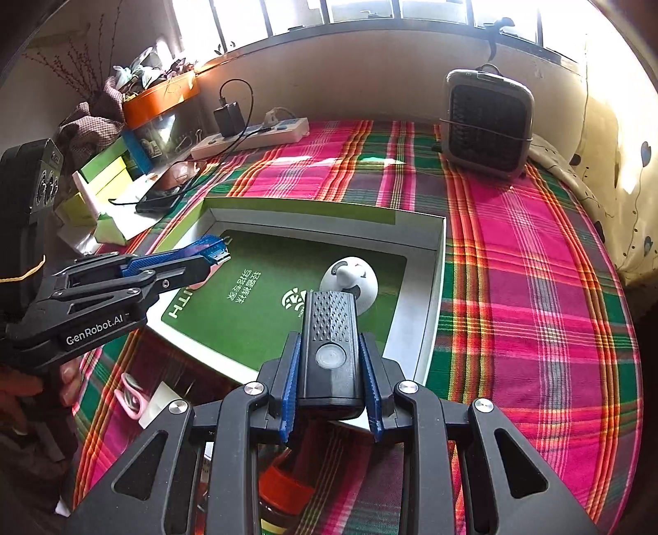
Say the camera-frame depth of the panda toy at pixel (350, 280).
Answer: 16.0 centimetres.
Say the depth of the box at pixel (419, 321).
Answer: 15.8 centimetres.
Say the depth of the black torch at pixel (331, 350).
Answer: 10.9 centimetres.
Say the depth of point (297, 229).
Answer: 23.0 centimetres.
